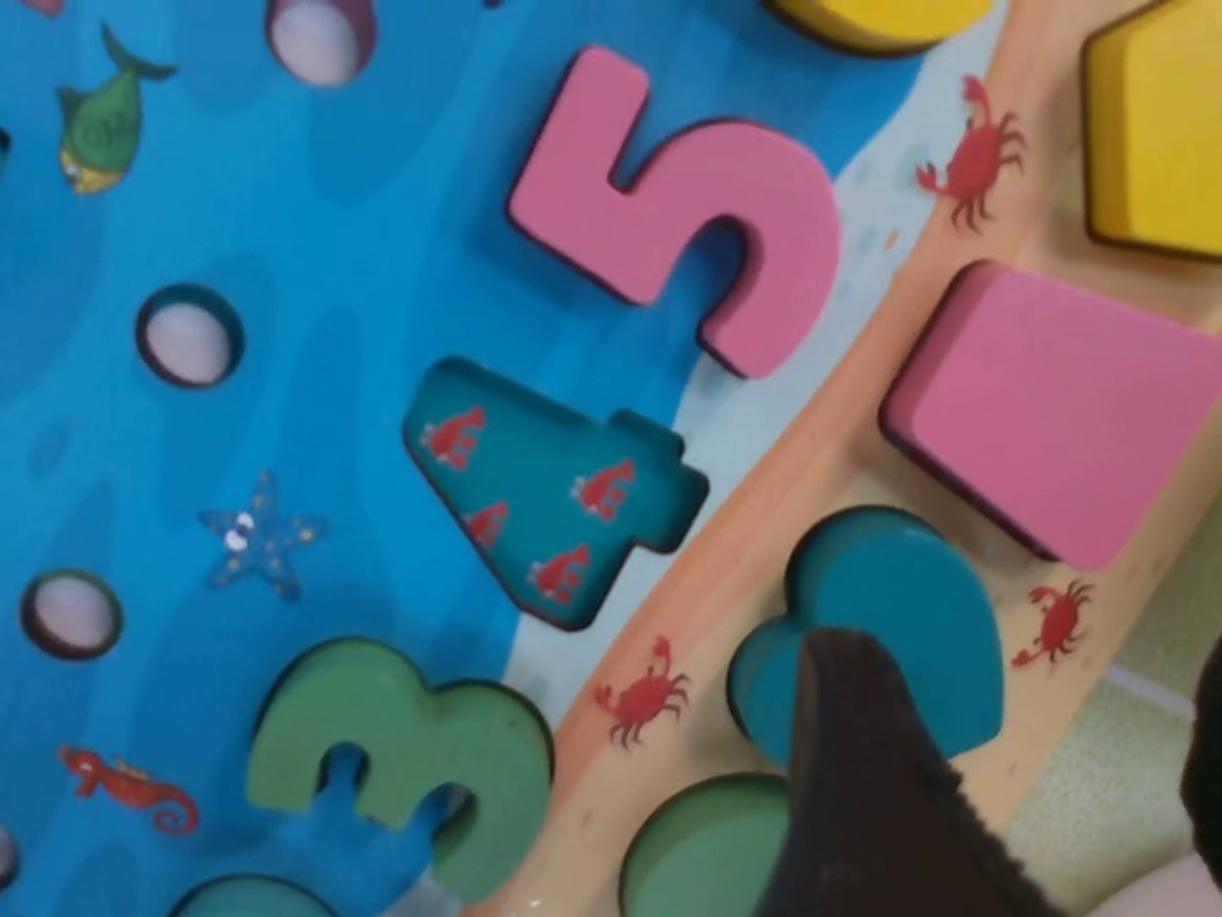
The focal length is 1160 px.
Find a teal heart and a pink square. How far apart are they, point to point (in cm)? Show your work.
Teal heart: pixel (871, 572), depth ~ 14.3 cm
Pink square: pixel (1054, 400), depth ~ 14.1 cm
Difference in the image plane ~ 3.0 cm
Depth difference = 14.3 - 14.1 = 0.2 cm
Total distance = sqrt(difference in the image plane**2 + depth difference**2) = sqrt(3.0**2 + 0.2**2) = 3.0 cm
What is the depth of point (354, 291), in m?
0.138
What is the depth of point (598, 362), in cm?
14.1
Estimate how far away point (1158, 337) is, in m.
0.139
